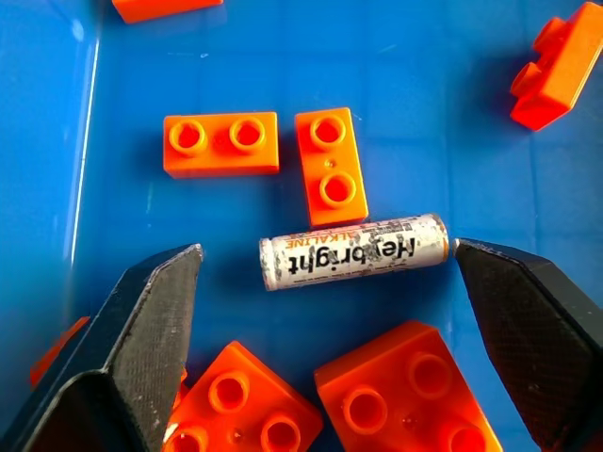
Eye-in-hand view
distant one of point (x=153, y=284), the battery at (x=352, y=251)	battery at (x=352, y=251)
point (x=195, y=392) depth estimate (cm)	9
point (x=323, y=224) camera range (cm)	10
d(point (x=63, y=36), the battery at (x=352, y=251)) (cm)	10
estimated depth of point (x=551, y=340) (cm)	6
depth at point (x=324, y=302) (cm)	10
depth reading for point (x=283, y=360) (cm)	10
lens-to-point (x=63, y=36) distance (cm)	10
